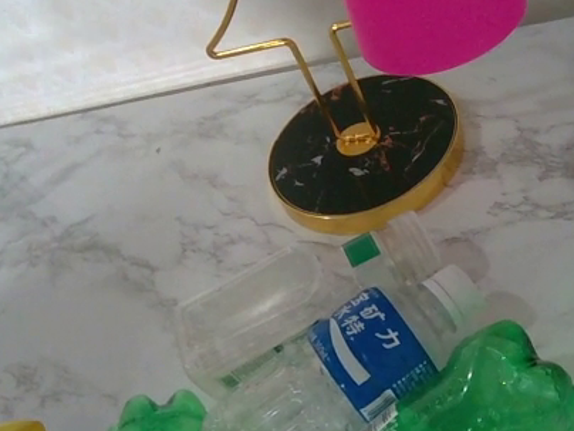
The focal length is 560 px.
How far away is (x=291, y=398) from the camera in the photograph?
0.896ft

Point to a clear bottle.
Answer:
[345, 353]

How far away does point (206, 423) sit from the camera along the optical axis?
290mm

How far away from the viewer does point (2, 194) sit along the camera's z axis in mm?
656

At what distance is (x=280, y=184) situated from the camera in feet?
1.436

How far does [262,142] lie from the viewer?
51.5cm

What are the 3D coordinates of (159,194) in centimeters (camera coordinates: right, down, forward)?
(-11.7, -1.9, 53.0)

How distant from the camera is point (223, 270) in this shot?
1.418 ft

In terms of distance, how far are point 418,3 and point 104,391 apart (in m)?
0.333

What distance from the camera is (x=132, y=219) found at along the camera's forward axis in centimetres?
52.3

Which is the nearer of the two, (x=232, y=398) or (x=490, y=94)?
(x=232, y=398)

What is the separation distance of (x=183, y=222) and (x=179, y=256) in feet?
0.125

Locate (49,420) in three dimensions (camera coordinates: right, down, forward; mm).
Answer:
(-172, 149, 410)

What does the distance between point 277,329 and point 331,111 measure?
21.8cm

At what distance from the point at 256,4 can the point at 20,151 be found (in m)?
0.365

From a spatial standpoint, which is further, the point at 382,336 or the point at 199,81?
the point at 199,81

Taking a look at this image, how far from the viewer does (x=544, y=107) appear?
401 mm

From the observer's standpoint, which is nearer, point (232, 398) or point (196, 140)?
point (232, 398)
